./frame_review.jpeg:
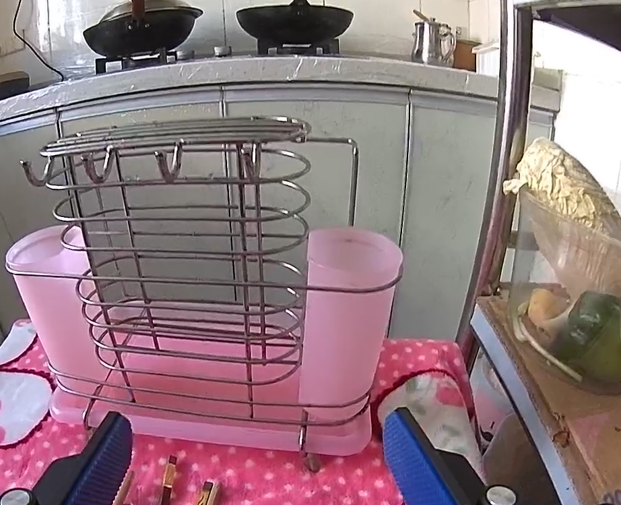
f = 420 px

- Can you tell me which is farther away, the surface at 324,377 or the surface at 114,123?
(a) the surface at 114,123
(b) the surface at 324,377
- a
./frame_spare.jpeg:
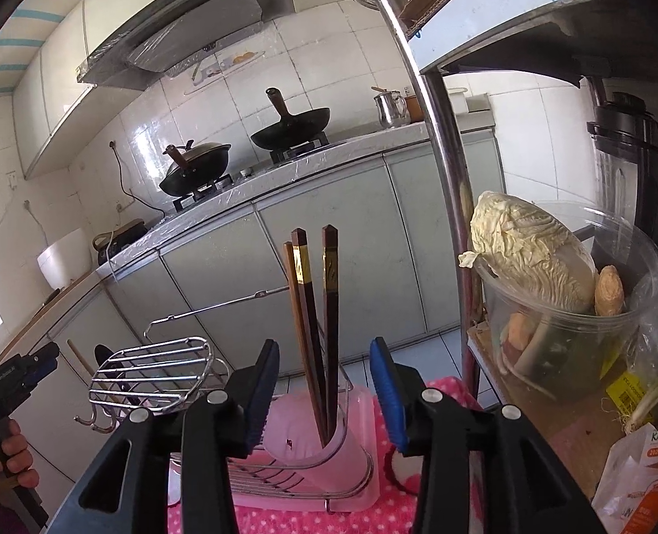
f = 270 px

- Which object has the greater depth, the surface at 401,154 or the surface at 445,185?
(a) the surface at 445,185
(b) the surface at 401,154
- b
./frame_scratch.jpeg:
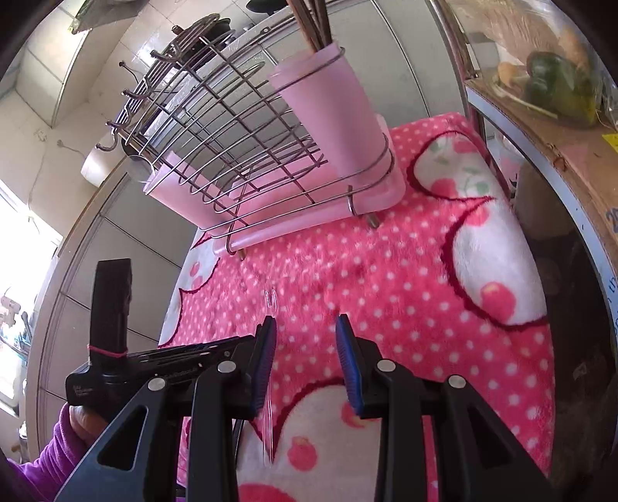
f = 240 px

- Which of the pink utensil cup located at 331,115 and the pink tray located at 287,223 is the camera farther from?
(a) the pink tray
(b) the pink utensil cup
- a
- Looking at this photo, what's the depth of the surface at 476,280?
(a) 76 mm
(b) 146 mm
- b
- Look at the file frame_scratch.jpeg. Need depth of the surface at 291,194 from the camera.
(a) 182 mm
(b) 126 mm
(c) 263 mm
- c
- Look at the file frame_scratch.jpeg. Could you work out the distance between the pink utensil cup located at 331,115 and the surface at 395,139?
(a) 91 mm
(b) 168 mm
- b
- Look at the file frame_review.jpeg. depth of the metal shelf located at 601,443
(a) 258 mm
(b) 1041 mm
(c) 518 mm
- a
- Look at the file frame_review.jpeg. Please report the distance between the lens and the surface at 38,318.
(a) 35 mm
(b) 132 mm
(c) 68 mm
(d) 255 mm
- d
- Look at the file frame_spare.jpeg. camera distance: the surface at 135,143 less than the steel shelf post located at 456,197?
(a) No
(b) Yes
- a
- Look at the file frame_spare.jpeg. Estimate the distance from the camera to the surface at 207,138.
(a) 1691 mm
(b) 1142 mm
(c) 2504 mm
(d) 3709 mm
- b
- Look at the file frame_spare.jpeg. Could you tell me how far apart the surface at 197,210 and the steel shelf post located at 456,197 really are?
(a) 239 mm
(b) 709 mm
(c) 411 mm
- b
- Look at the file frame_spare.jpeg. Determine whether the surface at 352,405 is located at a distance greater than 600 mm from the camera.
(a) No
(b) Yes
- a
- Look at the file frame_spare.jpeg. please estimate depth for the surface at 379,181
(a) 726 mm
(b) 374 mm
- a
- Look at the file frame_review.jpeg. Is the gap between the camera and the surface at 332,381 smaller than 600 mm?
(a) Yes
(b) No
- a
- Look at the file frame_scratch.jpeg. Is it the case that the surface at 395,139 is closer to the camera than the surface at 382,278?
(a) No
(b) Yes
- a
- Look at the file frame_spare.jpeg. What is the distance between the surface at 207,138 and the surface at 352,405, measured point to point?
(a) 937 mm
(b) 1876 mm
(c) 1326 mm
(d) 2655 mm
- c
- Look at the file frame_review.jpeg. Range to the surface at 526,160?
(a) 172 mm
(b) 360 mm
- b
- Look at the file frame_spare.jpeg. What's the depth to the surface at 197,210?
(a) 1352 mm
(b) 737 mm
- b
